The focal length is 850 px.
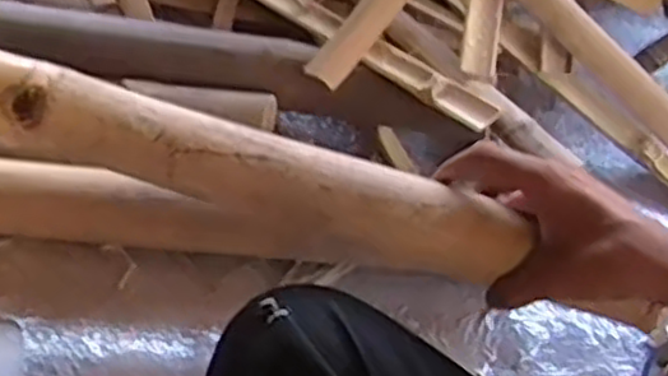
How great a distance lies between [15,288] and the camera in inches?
30.30

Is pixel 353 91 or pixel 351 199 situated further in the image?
pixel 353 91

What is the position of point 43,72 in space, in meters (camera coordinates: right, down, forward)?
(-0.194, -0.078, 0.576)

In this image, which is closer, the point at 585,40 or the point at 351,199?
the point at 351,199

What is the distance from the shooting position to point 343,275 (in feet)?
2.543

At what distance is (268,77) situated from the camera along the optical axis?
0.839m

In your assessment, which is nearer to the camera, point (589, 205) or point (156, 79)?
point (589, 205)

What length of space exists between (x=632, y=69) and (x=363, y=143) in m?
0.280

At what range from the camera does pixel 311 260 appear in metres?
0.774

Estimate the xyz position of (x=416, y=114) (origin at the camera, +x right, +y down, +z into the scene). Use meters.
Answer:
(0.080, -0.072, 0.827)

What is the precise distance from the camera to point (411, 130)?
0.864m

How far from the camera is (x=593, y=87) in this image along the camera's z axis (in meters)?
0.880

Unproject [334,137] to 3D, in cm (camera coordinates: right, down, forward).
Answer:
(0.1, -5.5, 91.3)

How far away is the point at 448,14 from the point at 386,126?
0.140 m

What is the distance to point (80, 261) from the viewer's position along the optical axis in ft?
2.578

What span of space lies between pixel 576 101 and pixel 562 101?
2.8cm

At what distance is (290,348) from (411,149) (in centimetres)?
39.8

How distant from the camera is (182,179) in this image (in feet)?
1.866

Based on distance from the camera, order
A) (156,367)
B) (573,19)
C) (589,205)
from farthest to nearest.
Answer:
(573,19), (156,367), (589,205)

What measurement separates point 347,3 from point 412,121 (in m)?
0.170

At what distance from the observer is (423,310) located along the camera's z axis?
2.479ft

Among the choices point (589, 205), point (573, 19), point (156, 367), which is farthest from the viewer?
point (573, 19)

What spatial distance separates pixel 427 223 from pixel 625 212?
124 mm
